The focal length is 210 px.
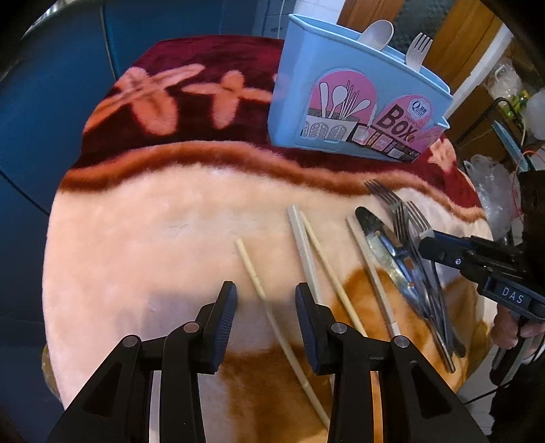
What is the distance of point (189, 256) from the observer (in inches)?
4.83

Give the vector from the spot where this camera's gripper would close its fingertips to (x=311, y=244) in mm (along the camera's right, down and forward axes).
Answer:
(30, -27, 10)

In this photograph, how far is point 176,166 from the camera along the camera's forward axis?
0.141 m

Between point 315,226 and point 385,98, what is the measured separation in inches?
4.48

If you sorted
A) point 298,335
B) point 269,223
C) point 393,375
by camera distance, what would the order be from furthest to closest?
point 269,223
point 298,335
point 393,375

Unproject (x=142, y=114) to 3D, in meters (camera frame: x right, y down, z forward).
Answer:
(-0.125, -0.119, 0.158)

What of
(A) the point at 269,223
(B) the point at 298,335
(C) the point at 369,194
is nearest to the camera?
(B) the point at 298,335

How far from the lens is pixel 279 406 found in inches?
3.94

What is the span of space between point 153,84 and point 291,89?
0.179 metres

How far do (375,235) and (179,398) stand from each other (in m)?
0.155

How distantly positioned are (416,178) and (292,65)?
180 millimetres

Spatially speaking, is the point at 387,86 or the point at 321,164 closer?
the point at 387,86

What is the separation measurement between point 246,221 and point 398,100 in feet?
0.493

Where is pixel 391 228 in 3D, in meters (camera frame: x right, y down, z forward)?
(0.103, -0.004, 0.154)

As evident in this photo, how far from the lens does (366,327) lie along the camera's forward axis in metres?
0.126

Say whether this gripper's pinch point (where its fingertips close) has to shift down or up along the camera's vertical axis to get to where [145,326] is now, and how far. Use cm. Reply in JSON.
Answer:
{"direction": "down", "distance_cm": 2.2}

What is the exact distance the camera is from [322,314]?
0.088 meters

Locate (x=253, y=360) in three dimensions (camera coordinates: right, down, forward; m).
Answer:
(-0.009, 0.075, 0.109)

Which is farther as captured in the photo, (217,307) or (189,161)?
(189,161)

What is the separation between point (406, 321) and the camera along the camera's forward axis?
0.131 metres

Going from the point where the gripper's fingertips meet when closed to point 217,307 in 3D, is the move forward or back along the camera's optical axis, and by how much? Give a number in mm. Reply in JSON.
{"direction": "back", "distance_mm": 38}

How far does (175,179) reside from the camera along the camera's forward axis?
13.8cm

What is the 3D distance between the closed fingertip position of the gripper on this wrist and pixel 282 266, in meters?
0.017

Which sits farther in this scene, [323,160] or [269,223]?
[323,160]

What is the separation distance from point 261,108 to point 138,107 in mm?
130

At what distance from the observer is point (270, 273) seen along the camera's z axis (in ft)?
0.421

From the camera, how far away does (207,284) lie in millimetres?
120
